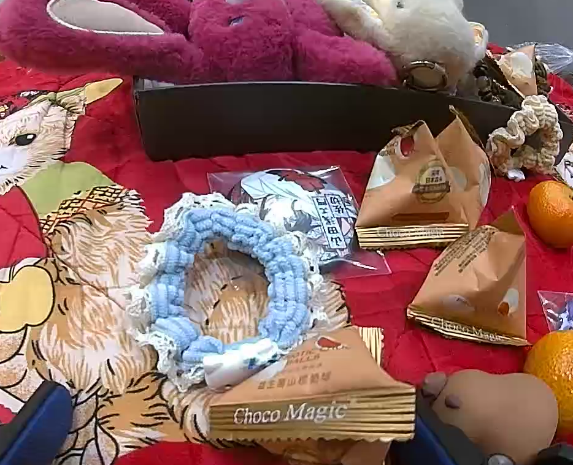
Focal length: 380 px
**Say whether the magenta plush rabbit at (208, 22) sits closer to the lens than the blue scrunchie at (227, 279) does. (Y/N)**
N

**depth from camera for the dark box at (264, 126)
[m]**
0.176 m

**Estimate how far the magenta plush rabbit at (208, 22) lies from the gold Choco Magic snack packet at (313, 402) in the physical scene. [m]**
0.184 m

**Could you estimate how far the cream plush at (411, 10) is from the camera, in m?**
0.157 m

